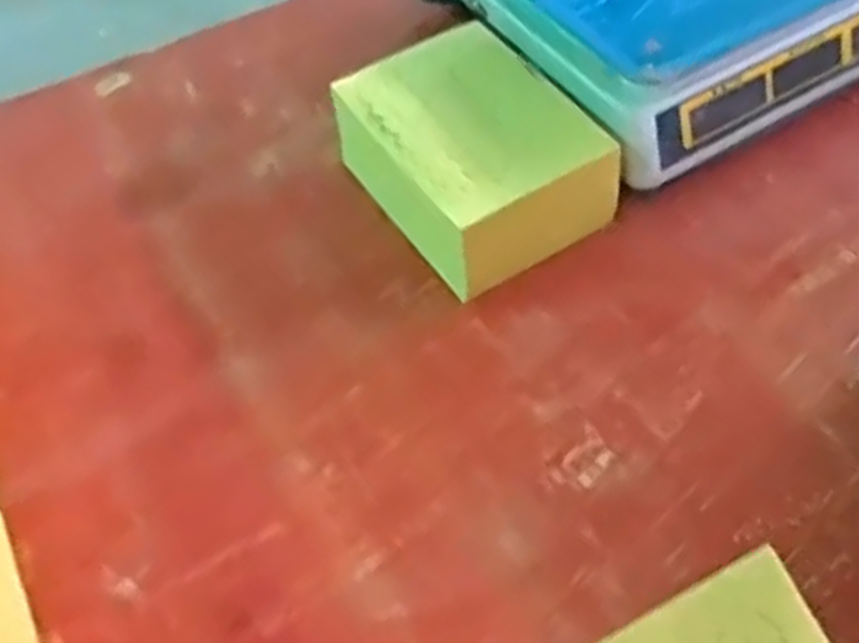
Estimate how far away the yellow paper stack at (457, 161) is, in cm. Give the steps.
Edges: (396, 54), (563, 250)
Real span ~ 16.9 cm
Span in the image = sqrt((563 - 396)**2 + (250 - 54)**2) = 257 px
Focal length ~ 990 px
Depth = focal length * real span / span in the image = 990 * 16.9 / 257 = 65.1 cm
